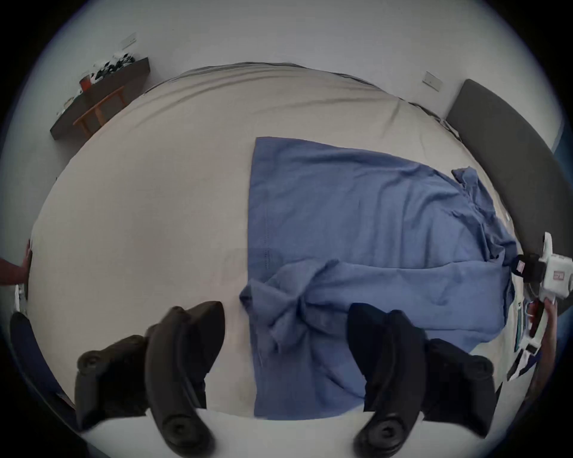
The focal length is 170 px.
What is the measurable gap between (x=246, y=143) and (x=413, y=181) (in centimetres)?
27.6

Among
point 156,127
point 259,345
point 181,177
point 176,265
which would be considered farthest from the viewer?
point 156,127

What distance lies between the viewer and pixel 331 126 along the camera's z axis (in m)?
0.28

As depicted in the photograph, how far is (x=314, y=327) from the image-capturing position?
0.12 meters

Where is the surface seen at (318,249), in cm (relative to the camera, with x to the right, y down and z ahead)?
(3.0, 1.9, 15.6)

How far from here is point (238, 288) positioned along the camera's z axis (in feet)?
0.43

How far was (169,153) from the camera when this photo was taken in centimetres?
21.0

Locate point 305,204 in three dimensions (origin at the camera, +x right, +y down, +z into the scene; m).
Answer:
(0.020, -0.027, 0.180)

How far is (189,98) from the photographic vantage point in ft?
1.11

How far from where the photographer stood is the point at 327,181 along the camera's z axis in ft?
0.66

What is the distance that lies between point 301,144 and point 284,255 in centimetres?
17.3

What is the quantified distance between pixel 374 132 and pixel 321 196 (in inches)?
10.15

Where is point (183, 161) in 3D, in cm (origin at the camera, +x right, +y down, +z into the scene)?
(-14.6, -9.7, 20.0)

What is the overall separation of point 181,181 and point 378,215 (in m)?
0.25

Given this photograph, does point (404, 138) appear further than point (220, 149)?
Yes

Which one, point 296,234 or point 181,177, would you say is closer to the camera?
point 296,234

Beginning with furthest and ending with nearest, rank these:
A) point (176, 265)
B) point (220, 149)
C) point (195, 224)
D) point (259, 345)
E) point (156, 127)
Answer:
1. point (156, 127)
2. point (220, 149)
3. point (195, 224)
4. point (176, 265)
5. point (259, 345)

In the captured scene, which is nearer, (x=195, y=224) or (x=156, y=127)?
(x=195, y=224)

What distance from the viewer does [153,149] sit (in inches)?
8.45

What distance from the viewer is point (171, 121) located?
0.873 ft

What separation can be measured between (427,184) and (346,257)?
0.23m

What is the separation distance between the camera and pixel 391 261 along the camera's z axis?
15.5cm

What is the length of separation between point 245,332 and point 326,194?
161 millimetres
